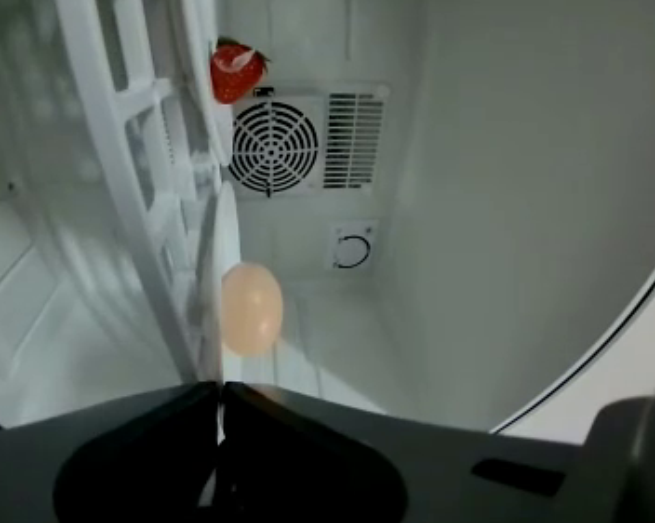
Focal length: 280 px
What's the depth to pixel (428, 337)? 258 mm
How far away does the round fan grille seen at (274, 146) sit from the point where this was shot? 216 mm
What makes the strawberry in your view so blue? It's red, not blue.
Pixel (263, 92) or pixel (153, 99), farther from camera? pixel (263, 92)
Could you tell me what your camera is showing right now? It shows a pale, fridge-like interior turned on its side, with a strawberry, an egg, white plates, a wire-like rack and vent grilles.
Is the separation between pixel (25, 203) and the camera under 90 mm? no
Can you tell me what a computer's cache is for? A cache keeps frequently used data close at hand so it can be fetched faster.
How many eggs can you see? One egg.
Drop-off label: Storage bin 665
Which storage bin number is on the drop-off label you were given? Bin 665.
